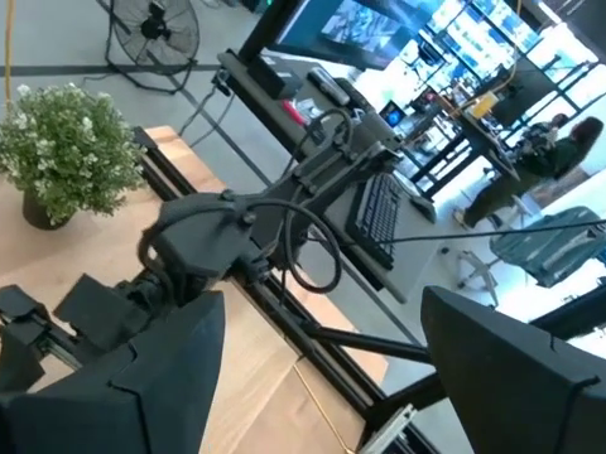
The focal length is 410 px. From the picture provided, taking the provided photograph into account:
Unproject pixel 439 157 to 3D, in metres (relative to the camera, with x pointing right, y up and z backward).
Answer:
(1.244, 0.639, -3.803)

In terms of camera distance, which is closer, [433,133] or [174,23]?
[174,23]

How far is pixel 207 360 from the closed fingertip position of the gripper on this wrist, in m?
0.034

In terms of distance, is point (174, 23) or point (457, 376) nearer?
point (457, 376)

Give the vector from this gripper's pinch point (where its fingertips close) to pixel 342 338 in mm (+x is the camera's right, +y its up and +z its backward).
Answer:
(66, -182, -630)

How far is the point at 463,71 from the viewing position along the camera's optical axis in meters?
4.420

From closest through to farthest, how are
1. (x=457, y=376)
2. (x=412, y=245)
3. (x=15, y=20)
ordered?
(x=457, y=376) < (x=412, y=245) < (x=15, y=20)

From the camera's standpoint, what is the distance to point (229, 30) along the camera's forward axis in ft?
13.501

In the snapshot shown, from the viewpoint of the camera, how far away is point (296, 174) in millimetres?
437

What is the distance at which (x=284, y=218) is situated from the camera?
41.2 centimetres

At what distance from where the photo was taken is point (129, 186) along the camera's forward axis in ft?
1.840

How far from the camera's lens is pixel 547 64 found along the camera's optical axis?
4.208m

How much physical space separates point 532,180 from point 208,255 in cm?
417.6

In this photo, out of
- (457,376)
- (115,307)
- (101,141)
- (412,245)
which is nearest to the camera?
(457,376)

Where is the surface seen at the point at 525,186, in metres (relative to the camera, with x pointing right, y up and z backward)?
(2.044, 0.376, -3.852)

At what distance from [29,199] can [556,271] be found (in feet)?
12.849

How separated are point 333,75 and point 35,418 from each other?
4.934 ft

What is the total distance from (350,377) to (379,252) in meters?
0.344

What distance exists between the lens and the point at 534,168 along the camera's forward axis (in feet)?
12.467

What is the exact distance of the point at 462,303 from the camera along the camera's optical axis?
0.093 m

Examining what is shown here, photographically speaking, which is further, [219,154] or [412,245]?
[219,154]

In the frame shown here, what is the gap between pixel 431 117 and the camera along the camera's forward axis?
12.508 ft

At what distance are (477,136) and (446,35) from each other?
61.57 inches

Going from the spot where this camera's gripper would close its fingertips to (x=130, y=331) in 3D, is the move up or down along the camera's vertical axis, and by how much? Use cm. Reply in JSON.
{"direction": "down", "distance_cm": 4.6}

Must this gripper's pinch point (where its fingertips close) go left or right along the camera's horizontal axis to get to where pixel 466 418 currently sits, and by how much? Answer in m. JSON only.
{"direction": "right", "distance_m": 0.030}

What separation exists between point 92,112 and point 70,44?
2394mm

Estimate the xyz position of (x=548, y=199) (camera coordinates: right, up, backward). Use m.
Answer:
(2.306, 0.254, -3.948)
